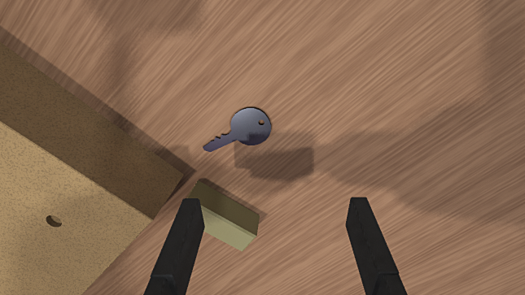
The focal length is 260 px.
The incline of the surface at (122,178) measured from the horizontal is 90°.
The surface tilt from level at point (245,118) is 0°.
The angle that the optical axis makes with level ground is 63°.
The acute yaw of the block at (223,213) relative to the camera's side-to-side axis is 34°.
